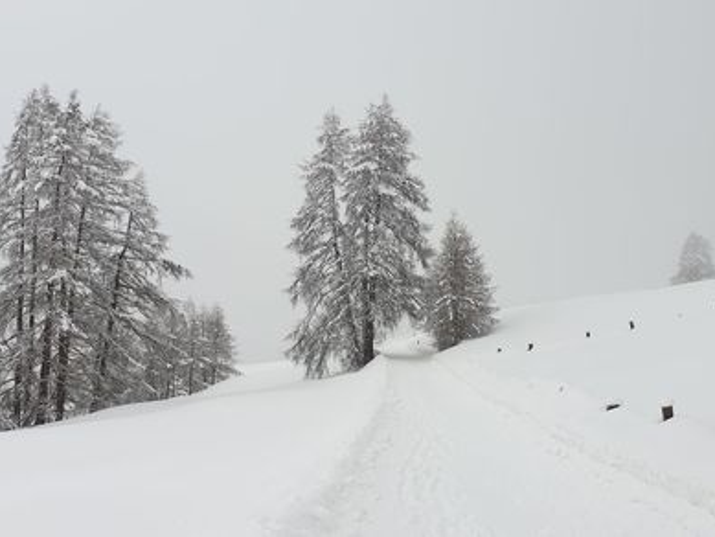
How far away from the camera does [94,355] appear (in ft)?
82.7

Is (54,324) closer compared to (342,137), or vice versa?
(54,324)

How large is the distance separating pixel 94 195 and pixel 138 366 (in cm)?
800

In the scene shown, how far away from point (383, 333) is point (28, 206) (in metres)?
17.2

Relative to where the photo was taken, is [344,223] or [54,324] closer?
[54,324]

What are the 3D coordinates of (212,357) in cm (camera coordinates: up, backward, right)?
(-813, -5479, -1323)

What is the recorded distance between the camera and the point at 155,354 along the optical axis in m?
27.6

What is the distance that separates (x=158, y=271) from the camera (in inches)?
1085

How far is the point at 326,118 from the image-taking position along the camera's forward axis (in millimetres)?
31843

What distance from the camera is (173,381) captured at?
50.2m

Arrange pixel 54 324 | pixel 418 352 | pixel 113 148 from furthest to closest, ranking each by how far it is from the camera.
pixel 418 352
pixel 113 148
pixel 54 324

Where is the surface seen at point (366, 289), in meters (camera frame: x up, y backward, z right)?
(-1.05, -29.58, 0.46)

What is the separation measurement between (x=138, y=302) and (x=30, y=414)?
6335 millimetres

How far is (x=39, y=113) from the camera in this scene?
2354cm

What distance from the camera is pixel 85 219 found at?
2399cm

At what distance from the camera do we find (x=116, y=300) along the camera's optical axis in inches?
1052

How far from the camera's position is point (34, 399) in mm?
23375

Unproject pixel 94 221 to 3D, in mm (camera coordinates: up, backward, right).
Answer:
(1894, -24362, -10606)

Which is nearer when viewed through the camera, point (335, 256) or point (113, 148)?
point (113, 148)

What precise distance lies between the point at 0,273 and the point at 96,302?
3.61m

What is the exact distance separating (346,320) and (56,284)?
13183 millimetres

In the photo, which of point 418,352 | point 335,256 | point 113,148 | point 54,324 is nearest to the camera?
point 54,324

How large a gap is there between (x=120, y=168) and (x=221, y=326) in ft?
107
